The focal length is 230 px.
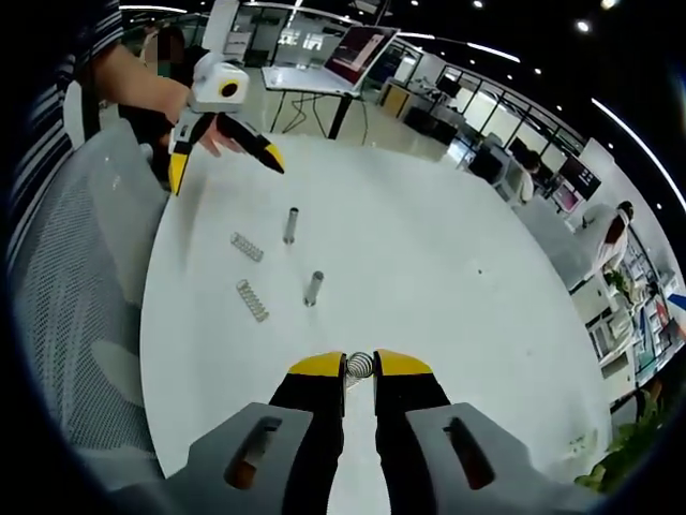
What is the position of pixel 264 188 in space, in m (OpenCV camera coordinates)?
(-0.159, -0.118, 0.376)

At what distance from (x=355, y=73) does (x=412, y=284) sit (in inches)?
23.87

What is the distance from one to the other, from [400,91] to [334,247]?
207.36 inches

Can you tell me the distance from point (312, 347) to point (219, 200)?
27.6 centimetres

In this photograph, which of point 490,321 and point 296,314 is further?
point 490,321

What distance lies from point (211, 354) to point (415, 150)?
12.765 ft

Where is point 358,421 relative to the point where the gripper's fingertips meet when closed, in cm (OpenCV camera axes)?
(0.2, 11.6, 6.8)

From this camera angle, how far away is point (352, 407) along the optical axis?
202 mm

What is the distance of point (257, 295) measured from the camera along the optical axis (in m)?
0.25

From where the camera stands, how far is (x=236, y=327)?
217 millimetres

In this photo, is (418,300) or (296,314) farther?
(418,300)

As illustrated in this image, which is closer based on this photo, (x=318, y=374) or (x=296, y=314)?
(x=318, y=374)

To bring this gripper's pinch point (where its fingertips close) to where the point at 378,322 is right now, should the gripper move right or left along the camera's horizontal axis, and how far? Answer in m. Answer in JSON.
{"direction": "right", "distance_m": 0.030}

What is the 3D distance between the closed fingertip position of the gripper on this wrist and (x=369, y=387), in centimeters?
13.2

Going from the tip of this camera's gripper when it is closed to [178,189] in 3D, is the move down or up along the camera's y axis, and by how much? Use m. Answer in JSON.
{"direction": "up", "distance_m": 0.127}

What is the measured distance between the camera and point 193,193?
0.31 m

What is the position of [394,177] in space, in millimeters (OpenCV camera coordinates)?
(114, -205, 579)

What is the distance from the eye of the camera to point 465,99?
159.13 inches

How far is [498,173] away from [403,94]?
2.67 m

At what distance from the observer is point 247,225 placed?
1.020 ft

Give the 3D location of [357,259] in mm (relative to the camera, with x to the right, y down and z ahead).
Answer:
(7, 8, 343)

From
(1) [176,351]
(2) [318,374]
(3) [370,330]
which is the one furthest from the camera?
(3) [370,330]

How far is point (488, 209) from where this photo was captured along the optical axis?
2.370ft

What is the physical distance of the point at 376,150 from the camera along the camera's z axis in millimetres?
670

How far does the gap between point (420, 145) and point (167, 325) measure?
4.43 m

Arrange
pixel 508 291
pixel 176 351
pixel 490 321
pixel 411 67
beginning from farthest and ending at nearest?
pixel 411 67, pixel 508 291, pixel 490 321, pixel 176 351

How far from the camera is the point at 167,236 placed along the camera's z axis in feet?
0.81
